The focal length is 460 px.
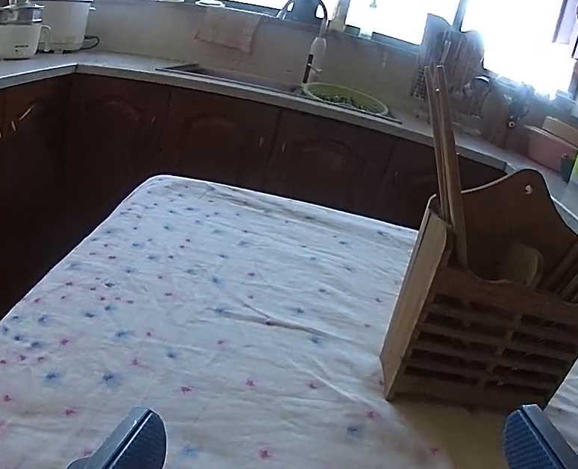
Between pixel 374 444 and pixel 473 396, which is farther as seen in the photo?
pixel 473 396

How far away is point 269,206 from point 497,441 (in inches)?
16.24

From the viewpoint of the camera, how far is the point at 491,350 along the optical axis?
301 mm

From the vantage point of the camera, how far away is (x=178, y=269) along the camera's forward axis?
42.6 centimetres

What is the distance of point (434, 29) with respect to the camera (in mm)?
1584

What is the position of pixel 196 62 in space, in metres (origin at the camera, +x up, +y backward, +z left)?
(0.727, -1.822, 0.395)

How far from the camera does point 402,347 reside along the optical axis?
1.029 feet

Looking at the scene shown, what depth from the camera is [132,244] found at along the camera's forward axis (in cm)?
45.1

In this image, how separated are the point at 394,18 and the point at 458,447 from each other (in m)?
1.956

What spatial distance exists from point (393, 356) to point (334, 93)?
140.0cm

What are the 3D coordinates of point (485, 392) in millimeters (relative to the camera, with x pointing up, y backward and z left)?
(-120, -316, -150)

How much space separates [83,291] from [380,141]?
3.741 feet

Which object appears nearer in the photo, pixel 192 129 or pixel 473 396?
pixel 473 396

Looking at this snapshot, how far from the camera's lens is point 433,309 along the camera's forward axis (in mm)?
290

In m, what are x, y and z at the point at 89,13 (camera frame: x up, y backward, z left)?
(1.015, -1.776, 0.910)

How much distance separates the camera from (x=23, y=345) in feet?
0.931

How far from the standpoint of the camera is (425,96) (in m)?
1.620

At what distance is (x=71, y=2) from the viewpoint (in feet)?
4.913

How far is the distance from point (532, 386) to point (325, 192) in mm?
1152

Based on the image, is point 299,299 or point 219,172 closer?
point 299,299

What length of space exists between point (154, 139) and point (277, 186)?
0.425m

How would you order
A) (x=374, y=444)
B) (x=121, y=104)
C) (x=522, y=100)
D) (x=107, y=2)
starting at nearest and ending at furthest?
(x=374, y=444) → (x=121, y=104) → (x=522, y=100) → (x=107, y=2)

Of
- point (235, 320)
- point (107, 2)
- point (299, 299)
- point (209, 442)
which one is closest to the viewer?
point (209, 442)
